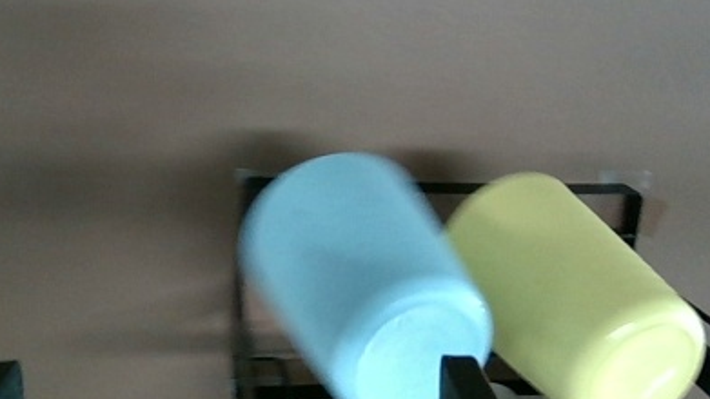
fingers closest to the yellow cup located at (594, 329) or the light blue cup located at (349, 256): The light blue cup.
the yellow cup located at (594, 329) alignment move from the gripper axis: Right 13.0 cm, down 3.2 cm.
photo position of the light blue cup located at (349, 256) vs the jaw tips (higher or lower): Higher.
